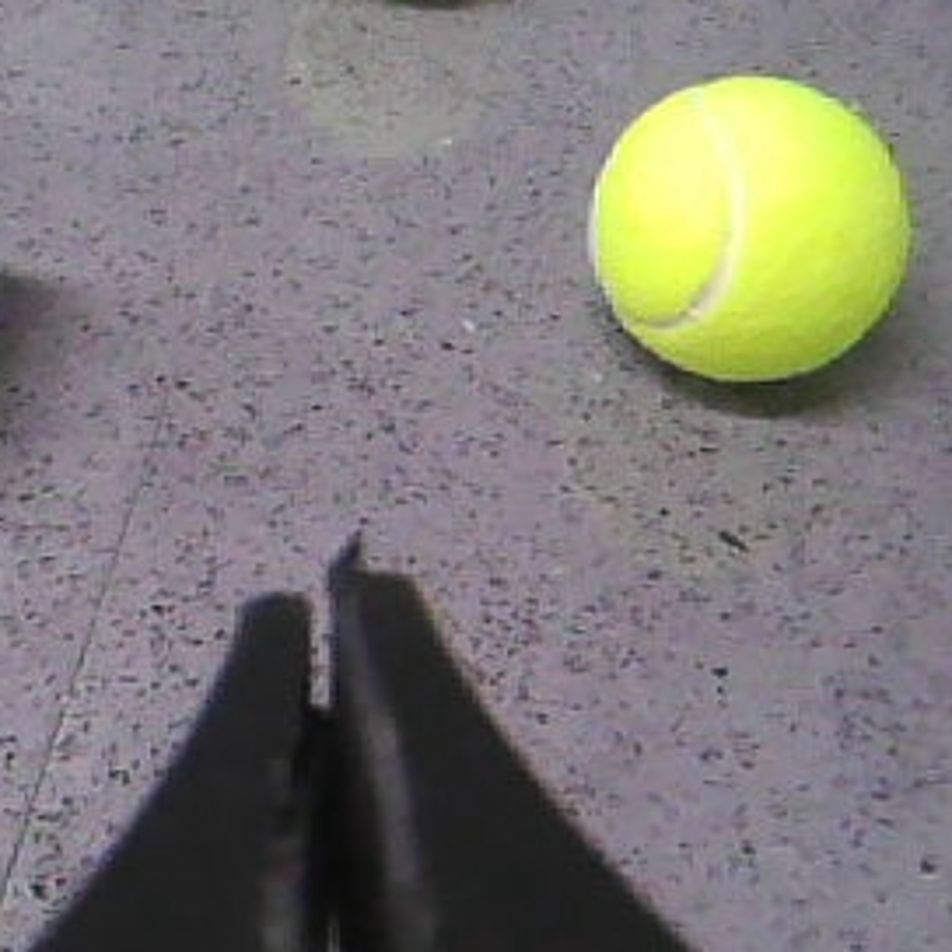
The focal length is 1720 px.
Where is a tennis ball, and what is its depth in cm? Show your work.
Pixel: (750, 211)
Opposite edges: (589, 227), (908, 227)
Span in pixels = 908 − 589 = 319 px
Real span ≈ 6.6 cm
Distance from the camera = focal length × real span ÷ span in pixels = 1720 × 6.6 ÷ 319 = 35.6 cm
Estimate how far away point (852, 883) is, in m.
0.294
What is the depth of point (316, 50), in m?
0.494
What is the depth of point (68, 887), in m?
0.290
